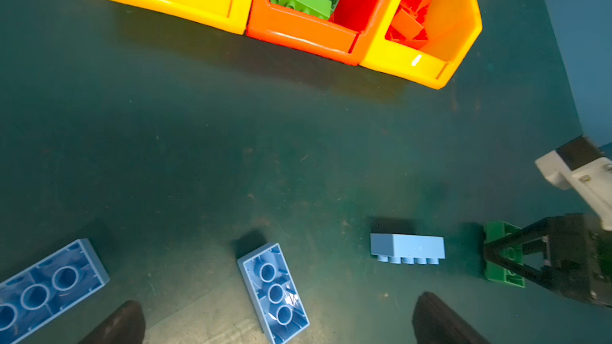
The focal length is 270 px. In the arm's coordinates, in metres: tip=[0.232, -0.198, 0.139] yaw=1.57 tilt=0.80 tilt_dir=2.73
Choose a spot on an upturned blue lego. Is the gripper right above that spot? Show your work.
Upturned blue lego: at (272, 290)
Going straight down, the gripper lands at: (208, 264)
Offset right in the image ≈ 0.047 m
Offset up in the image ≈ -0.018 m
Image right, in the arm's axes = (cos(yaw), sin(yaw)) = (cos(1.57), sin(1.57)) = (0.001, 1.000)
Image up, in the arm's axes = (-sin(yaw), cos(yaw)) = (-1.000, 0.001)
Move = offset right × image right + offset up × image up = 0.047 × (0.001, 1.000) + (-0.018) × (-1.000, 0.001) = (0.018, 0.047) m
New position = tip + move = (0.232, -0.198) + (0.018, 0.047) = (0.250, -0.151) m
Distance to move = √(0.018² + 0.047²) = 0.050 m
Lined up (within 0.02 m)? 0.050 ≥ 0.02, so no
